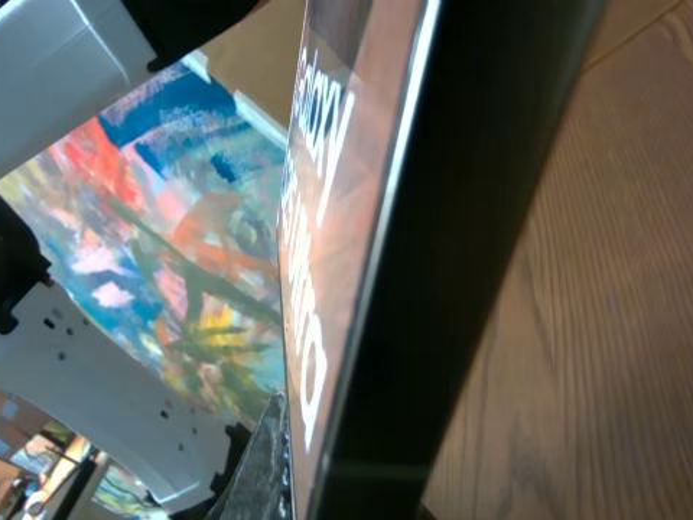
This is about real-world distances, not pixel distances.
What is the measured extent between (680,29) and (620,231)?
0.285 meters

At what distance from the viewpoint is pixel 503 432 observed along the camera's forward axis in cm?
39.4

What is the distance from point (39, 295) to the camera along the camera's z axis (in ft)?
0.950

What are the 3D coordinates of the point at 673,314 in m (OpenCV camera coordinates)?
(0.228, 0.038, 0.351)

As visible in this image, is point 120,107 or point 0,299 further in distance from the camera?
point 120,107

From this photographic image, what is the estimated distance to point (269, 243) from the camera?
3.271 ft

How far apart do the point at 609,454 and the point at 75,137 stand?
1001 mm

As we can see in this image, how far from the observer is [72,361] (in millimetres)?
293

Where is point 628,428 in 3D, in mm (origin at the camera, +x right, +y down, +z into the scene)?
(184, 110, 325)

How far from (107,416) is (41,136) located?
19.5 centimetres

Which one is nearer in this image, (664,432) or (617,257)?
(664,432)

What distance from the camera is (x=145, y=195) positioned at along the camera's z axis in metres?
0.975

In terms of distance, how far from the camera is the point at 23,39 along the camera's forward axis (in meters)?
0.176

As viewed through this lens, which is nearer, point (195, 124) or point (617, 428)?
point (617, 428)

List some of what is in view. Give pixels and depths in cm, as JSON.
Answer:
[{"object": "phone", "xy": [475, 217], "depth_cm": 3.8}]

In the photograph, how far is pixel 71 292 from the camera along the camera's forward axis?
4.223 feet

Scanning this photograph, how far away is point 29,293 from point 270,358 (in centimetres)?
104.7

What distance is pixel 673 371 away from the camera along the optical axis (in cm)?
32.7
